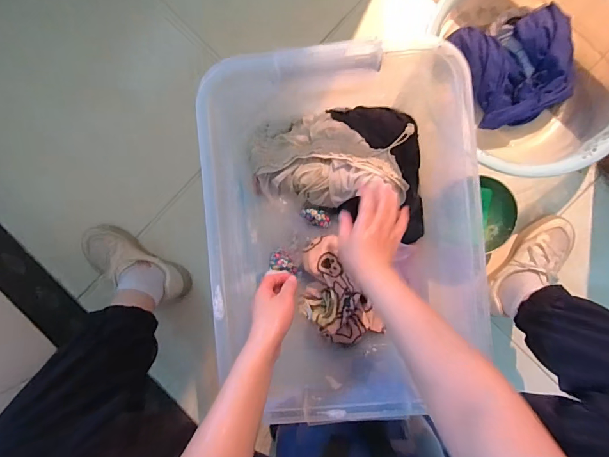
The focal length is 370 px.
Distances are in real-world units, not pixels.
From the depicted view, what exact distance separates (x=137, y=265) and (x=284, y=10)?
23.73 inches

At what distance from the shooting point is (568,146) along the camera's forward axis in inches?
26.59

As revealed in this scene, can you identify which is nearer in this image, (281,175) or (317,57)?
(317,57)

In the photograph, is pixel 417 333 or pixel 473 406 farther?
pixel 417 333

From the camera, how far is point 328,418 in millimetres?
467

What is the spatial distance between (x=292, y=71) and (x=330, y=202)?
22.4 centimetres

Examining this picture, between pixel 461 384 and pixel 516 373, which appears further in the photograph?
pixel 516 373

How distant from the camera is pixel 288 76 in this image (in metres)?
0.496

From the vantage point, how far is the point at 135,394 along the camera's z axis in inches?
20.05

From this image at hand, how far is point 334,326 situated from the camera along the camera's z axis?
58.7cm

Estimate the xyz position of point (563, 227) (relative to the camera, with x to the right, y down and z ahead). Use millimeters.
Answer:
(494, -2, 690)

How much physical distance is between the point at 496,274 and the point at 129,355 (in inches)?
25.75

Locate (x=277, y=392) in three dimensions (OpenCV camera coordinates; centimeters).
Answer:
(-5.7, 34.8, 78.8)

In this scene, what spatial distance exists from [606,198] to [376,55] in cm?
60.0

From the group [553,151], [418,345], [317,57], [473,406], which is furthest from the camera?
[553,151]

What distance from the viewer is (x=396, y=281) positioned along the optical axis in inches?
18.49

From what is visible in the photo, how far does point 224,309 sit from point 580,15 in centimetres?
86.8

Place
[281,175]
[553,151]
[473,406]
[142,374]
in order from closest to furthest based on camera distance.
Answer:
[473,406] → [142,374] → [281,175] → [553,151]

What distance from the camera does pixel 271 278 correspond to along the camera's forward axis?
1.753 ft

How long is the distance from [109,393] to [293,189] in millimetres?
394

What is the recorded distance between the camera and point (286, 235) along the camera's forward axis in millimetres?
667

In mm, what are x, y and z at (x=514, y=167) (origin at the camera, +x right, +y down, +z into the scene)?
(355, -103, 614)

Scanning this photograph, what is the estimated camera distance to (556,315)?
50.8 cm
